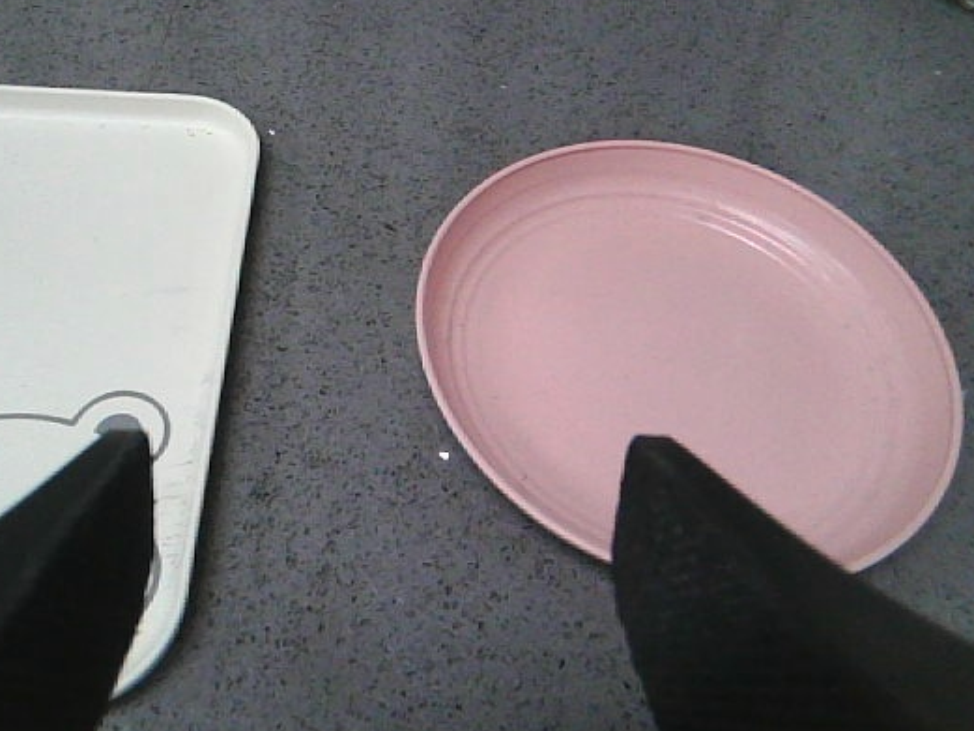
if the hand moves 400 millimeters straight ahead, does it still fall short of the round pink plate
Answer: Nope
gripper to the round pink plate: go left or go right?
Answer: Right
